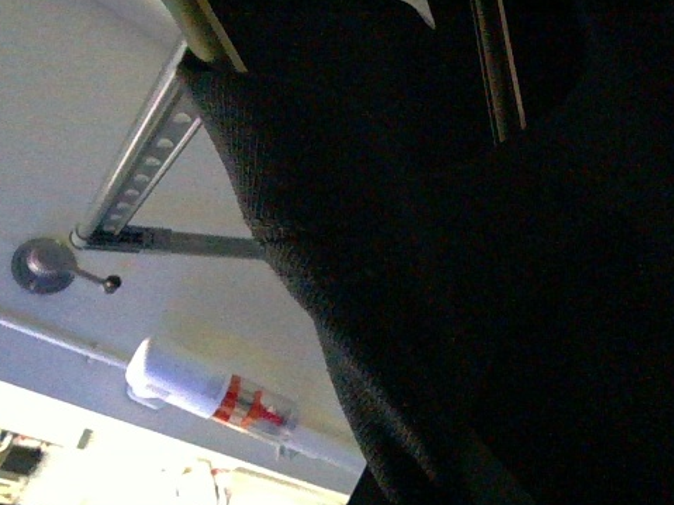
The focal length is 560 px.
**Estimate the camera's range to the point at (x=277, y=224). Answer in m. Roughly is fine.**
About 0.07 m from the camera.

**What's the distance between the point at (x=234, y=120) and the point at (x=393, y=398), in m? Roughly is fine.**
Just about 0.04 m.

**Camera distance of the point at (x=435, y=363), in m? Roughly is fine.**
0.07 m.

**Report the depth value at the point at (x=307, y=166). Answer in m. Roughly is fine.**
It's 0.07 m away.

**Report the depth value at the point at (x=393, y=398). Answer in m. Roughly is fine.**
Close to 0.07 m.

**Depth to the point at (x=465, y=419), please. Answer in m. Roughly is fine.**
0.07 m, roughly.

